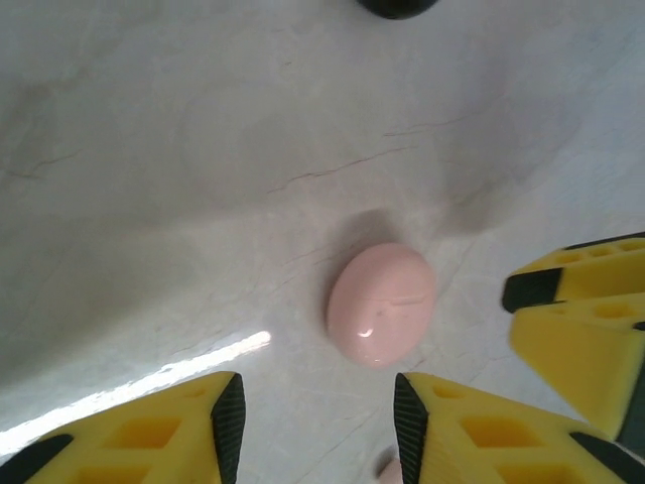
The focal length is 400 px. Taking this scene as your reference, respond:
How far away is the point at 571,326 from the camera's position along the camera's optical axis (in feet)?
0.39

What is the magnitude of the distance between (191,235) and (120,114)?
3.6cm

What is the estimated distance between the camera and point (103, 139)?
9.2cm

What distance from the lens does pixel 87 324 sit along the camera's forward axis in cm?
9.9

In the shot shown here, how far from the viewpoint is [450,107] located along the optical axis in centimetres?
17.3

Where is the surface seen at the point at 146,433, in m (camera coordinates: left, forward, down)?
(0.030, 0.068, 0.033)

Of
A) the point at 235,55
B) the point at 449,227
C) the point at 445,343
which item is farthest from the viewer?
the point at 445,343

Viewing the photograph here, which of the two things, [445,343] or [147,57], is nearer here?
[147,57]

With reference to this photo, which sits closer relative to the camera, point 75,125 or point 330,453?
point 75,125

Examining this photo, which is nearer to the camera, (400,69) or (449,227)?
(400,69)

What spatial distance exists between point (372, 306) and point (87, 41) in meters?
0.11

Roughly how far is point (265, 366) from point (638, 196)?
0.45 meters

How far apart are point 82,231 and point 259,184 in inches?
1.96

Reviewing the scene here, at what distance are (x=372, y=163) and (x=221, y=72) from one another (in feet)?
0.22

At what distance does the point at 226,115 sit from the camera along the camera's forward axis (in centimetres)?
11.0

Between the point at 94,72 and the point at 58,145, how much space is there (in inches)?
0.72

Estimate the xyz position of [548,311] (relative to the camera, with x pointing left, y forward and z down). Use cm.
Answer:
(-7.5, 12.6, 2.2)

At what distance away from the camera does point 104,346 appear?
0.10m

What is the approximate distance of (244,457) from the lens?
0.14 m

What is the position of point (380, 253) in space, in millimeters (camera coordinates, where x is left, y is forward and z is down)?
(-24, 147, 4)

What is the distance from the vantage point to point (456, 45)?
166 millimetres

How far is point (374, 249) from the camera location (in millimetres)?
148

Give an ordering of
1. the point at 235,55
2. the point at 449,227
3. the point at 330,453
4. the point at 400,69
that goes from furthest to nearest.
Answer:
the point at 449,227 > the point at 330,453 > the point at 400,69 > the point at 235,55
